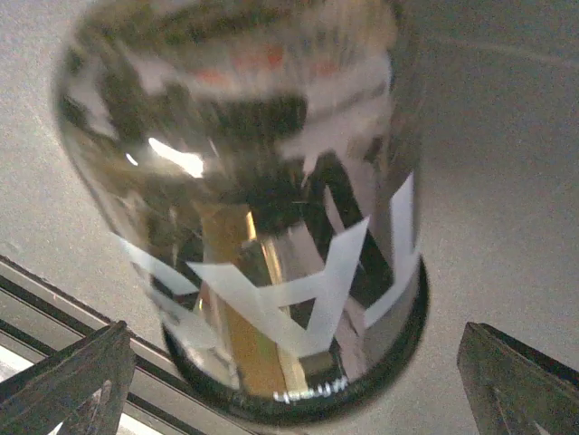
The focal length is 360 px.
(1) Please tell me the depth of point x=23, y=142 as seen from the camera.
Solution: 16.2cm
(2) Ranking point x=558, y=396 and point x=93, y=188 by distance from the camera, which comes out farther?
Solution: point x=93, y=188
(3) In terms of distance to the camera, which is greater: point x=100, y=218 or point x=40, y=63?
Solution: point x=100, y=218
(4) camera to point x=575, y=269 distance pls
Solution: 15.6cm
